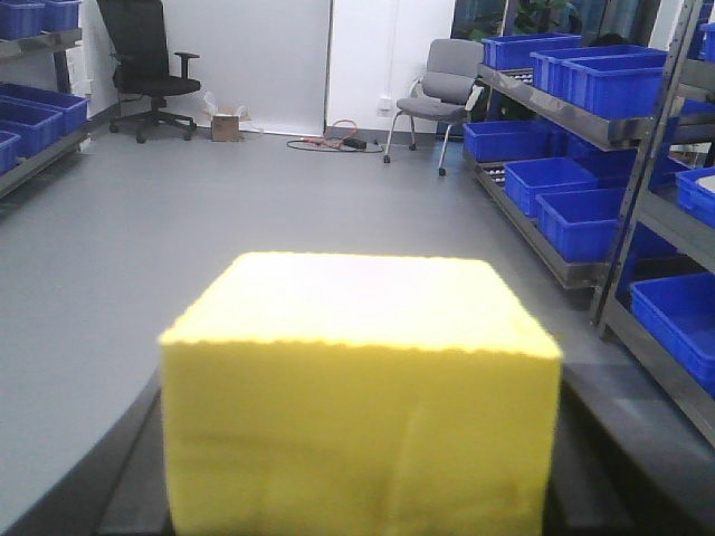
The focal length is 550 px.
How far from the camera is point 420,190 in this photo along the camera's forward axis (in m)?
3.379

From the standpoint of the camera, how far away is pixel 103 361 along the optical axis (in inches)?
66.65

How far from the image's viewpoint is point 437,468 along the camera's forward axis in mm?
77

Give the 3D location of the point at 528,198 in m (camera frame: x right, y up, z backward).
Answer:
(0.755, 0.230, -2.445)

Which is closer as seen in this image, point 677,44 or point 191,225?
point 677,44

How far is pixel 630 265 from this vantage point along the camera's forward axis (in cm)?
186.5

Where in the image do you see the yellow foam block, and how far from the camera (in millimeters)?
(360, 391), 73 millimeters

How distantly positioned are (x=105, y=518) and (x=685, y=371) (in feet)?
5.917

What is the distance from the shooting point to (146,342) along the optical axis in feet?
5.895

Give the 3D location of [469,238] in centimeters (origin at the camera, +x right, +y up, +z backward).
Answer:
(55.9, 6.0, -274.8)

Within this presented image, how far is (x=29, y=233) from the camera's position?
8.036 ft

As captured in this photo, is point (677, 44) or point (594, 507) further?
point (677, 44)

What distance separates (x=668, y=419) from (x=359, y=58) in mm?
3201

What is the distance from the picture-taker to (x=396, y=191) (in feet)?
10.922

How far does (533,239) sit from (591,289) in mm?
311

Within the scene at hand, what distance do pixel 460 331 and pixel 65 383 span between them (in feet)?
5.813

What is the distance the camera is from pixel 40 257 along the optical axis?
7.430ft

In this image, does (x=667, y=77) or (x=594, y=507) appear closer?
(x=594, y=507)
